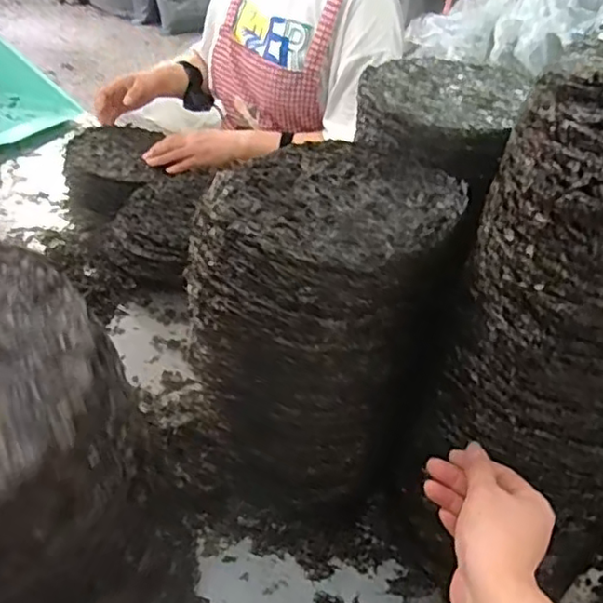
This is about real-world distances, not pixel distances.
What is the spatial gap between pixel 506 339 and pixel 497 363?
0.094 ft

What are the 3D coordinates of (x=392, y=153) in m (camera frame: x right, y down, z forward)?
(0.084, -0.137, 0.577)

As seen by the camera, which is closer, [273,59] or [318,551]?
[318,551]

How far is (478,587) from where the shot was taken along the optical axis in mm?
356

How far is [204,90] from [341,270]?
3.123 ft

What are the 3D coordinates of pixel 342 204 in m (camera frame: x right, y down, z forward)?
(0.033, -0.077, 0.495)

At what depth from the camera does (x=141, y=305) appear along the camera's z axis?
84.9 cm

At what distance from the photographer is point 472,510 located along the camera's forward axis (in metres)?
0.402

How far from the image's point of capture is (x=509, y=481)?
0.444 meters

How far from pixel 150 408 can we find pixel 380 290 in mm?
361

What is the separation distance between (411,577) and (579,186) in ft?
1.306

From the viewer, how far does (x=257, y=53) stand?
1049 millimetres

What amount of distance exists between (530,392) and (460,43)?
142.0cm

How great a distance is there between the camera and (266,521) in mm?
600

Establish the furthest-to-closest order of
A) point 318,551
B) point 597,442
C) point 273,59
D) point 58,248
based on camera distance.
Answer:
point 273,59
point 58,248
point 318,551
point 597,442

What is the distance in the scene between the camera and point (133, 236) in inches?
34.05

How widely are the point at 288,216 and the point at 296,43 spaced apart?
2.095 ft

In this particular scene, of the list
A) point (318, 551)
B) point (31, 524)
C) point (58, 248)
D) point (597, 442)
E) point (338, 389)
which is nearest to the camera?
point (31, 524)

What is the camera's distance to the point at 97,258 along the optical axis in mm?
924

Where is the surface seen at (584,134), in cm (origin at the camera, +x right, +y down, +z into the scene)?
(15.3, -9.0, 33.8)

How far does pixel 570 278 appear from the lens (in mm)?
371

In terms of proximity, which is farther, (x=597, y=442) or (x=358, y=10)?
(x=358, y=10)

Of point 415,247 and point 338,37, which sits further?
point 338,37
